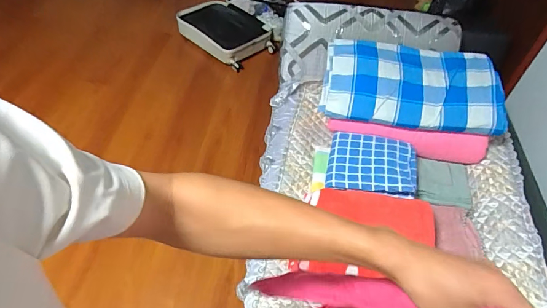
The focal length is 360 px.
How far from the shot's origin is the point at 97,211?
258 mm

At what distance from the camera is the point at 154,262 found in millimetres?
1368

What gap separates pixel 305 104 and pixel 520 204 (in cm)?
82.9

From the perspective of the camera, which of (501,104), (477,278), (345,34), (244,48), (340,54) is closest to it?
(477,278)

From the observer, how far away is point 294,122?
1416mm

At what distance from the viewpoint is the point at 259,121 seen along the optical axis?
2000 mm

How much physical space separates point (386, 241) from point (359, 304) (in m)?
0.088

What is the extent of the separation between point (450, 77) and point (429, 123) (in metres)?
0.219

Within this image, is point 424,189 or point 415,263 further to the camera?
point 424,189

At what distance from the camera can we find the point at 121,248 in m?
1.352

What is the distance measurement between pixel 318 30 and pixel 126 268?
3.748ft

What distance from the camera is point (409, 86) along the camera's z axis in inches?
47.22

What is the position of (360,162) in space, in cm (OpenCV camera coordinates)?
(27.5, 2.7, 112.8)

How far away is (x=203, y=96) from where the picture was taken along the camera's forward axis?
6.958ft

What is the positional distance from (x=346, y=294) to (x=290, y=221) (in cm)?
12.5

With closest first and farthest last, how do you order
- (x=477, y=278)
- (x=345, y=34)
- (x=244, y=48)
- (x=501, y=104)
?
(x=477, y=278) → (x=501, y=104) → (x=345, y=34) → (x=244, y=48)

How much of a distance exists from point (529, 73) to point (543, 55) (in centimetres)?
8.2

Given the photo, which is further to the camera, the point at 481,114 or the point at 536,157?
the point at 536,157

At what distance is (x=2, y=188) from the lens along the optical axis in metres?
0.220

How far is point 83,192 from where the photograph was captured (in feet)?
0.833

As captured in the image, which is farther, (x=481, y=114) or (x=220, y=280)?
(x=220, y=280)

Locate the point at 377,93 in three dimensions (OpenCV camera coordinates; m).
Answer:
(0.345, -0.201, 1.180)

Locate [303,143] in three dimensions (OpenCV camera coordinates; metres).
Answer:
(0.112, -0.039, 1.346)
